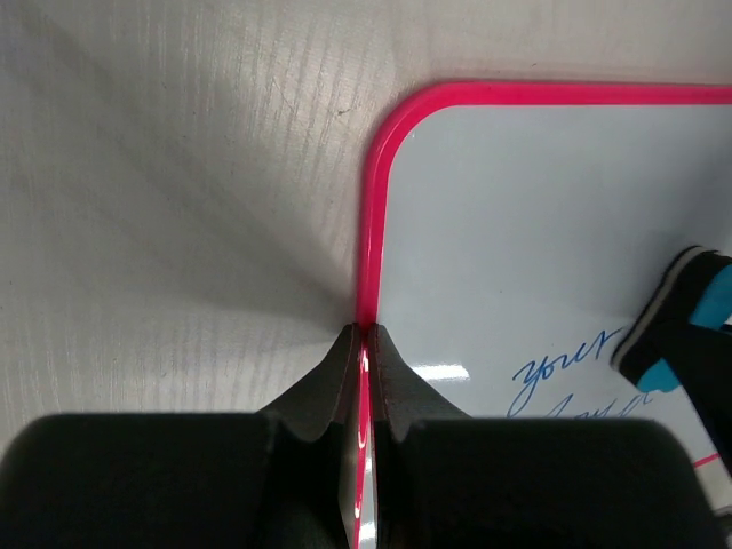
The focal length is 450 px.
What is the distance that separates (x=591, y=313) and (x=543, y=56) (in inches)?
4.30

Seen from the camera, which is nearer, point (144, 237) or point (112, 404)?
point (144, 237)

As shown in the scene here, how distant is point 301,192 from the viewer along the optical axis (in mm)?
117

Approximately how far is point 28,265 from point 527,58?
0.14 metres

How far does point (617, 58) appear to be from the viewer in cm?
12.9

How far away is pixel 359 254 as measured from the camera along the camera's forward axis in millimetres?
132

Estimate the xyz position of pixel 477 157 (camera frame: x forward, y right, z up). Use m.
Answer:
(0.129, 0.031, 0.036)

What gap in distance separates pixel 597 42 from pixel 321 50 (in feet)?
0.26

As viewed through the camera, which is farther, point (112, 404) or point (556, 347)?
point (556, 347)

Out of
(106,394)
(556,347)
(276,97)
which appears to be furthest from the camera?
(556,347)

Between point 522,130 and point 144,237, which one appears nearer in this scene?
point 144,237

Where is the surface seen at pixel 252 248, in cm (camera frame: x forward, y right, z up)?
(12.0, -3.1, 0.9)

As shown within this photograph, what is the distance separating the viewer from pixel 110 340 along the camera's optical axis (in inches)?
4.67

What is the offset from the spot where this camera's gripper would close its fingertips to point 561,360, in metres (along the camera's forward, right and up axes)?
(0.048, 0.087, -0.018)

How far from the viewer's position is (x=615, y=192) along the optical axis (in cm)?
15.6

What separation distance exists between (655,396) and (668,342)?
0.255 ft

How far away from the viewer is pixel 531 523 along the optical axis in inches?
1.11

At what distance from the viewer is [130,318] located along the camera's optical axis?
11.7 cm

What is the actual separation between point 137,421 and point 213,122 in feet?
0.28

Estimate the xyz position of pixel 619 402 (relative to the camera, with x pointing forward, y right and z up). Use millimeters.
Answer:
(239, 135, -65)

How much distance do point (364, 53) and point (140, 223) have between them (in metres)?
0.07

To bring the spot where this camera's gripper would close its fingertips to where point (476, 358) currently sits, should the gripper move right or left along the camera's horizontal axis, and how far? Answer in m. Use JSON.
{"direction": "right", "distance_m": 0.044}

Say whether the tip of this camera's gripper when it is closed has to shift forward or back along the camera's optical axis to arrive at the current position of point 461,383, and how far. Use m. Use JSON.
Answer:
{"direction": "forward", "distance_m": 0.031}

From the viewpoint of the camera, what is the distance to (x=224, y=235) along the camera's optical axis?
0.12 meters

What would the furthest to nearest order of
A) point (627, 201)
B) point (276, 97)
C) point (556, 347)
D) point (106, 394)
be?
1. point (556, 347)
2. point (627, 201)
3. point (106, 394)
4. point (276, 97)

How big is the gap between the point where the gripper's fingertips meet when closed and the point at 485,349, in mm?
53

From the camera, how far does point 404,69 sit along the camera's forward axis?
0.360ft
